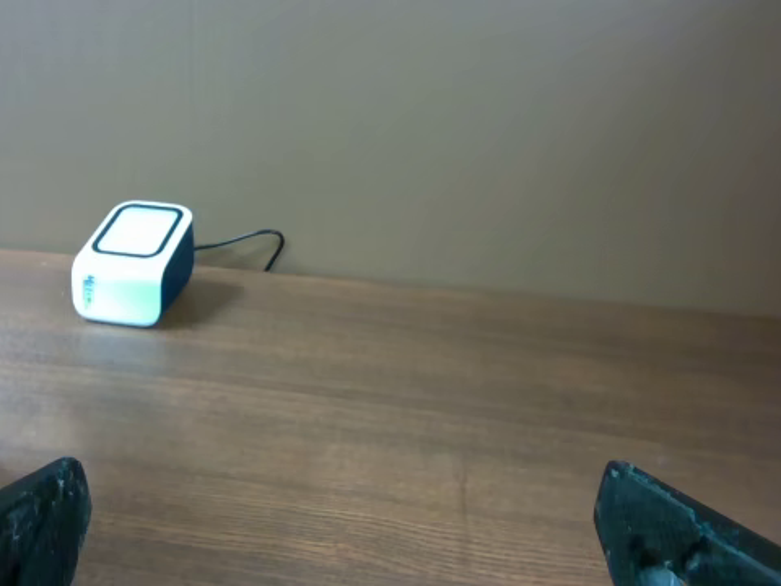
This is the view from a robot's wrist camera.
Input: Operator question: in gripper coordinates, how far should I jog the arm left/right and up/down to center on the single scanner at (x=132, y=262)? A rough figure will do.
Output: left: 20 centimetres, down: 11 centimetres
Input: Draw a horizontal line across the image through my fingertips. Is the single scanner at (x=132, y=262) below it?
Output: no
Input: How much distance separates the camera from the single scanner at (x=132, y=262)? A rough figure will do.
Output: 49 centimetres
